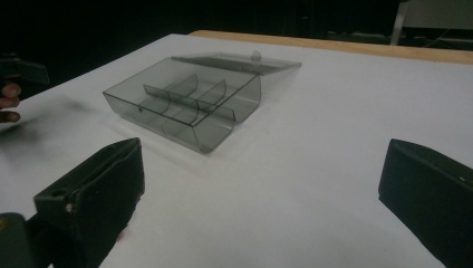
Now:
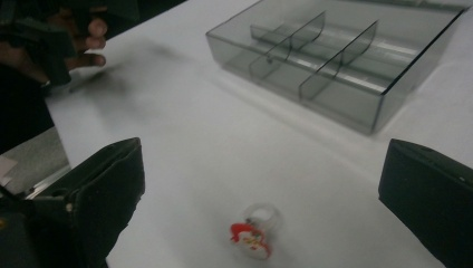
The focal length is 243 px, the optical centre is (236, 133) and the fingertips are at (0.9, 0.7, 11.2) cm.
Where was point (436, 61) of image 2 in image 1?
[258, 104]
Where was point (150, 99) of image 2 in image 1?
[57, 144]
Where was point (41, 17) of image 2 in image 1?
out of view
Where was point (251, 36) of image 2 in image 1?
[145, 92]
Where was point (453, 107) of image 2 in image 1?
[258, 132]
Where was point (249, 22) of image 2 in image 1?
[142, 82]
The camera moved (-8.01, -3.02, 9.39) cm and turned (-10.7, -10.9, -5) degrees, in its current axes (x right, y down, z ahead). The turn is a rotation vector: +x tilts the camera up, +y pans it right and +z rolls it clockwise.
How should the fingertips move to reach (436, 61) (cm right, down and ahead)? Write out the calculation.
Same point in image 1: (258, 104)
Lens distortion: small
Corrected for the turn = (258, 104) rotated by (10.7, 10.9, 5) degrees = (313, 59)
Parallax in x = 313 - 436 = -123 px
Pixels from centre = 313 - 236 = 77 px
Depth = (focal length · move right - pixels from centre · move ahead) / parallax = (243 · (-8.01) - 77 · 9.39) / (-123) = (-1946.43 - 723.03) / (-123) = -2669.46 / (-123) = 21.7 cm
Right of the camera ≈ 18.1 cm
Down from the camera ≈ -6.5 cm
From the fingertips = (right, down, depth) - fingertips = (18.1, -6.5, 21.7) - (0.9, 0.7, 11.2) = (17.2, -7.2, 10.5) cm
Between the fingers? no
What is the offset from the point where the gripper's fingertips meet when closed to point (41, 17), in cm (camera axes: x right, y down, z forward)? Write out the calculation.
Same point in image 1: out of view, so can't triangulate
Estimated depth ≈ 21.6 cm
Right of the camera = (x - centre x) · depth / focal length = (41 - 236) · 21.6 / 243 = -17.3 cm
Down from the camera = (y - centre y) · depth / focal length = (17 - 133) · 21.6 / 243 = -10.3 cm
From the fingertips = (right, down, depth) - fingertips = (-17.3, -10.3, 21.6) - (0.9, 0.7, 11.2) = (-18.2, -11.0, 10.4) cm
Between the fingers? no
